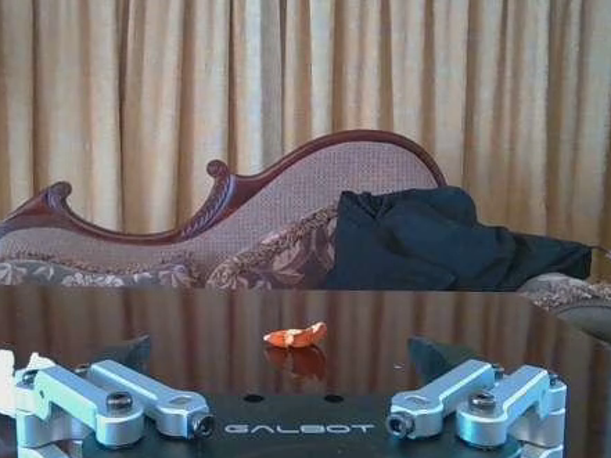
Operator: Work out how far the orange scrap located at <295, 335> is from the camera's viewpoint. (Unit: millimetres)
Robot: Roughly 505 millimetres from the viewpoint.
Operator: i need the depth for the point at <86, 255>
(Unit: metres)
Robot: Depth: 1.733 metres.
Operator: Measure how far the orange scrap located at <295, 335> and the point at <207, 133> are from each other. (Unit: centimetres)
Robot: Roughly 193.7 centimetres in a straight line.
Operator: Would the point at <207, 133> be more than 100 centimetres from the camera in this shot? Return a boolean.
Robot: true
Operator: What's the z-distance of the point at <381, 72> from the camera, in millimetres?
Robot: I'd say 2379 millimetres.
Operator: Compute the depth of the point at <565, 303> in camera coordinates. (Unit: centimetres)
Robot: Depth: 106.9 centimetres.
